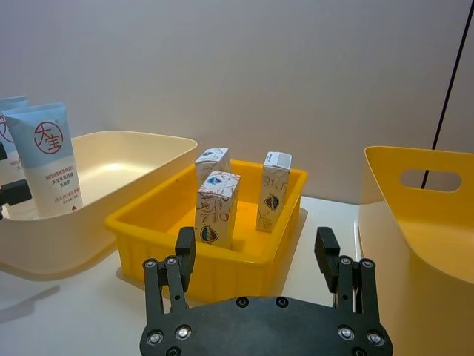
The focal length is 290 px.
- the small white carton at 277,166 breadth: 33 mm
